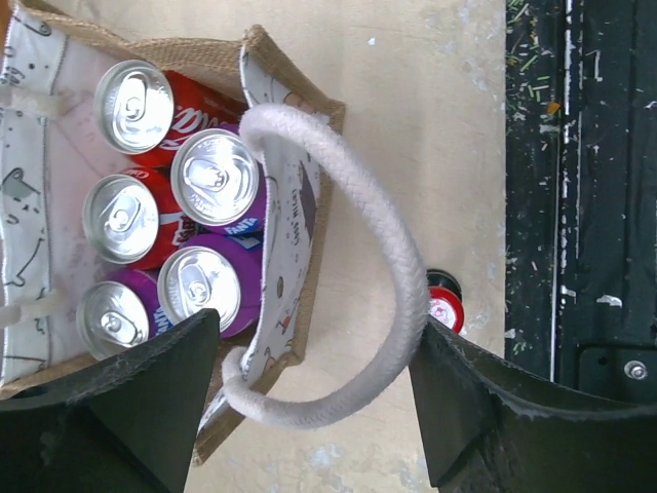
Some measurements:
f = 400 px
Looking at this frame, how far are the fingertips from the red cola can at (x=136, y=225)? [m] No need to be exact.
~0.15 meters
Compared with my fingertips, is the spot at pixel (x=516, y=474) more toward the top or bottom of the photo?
bottom
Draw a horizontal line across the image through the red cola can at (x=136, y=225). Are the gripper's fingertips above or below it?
below
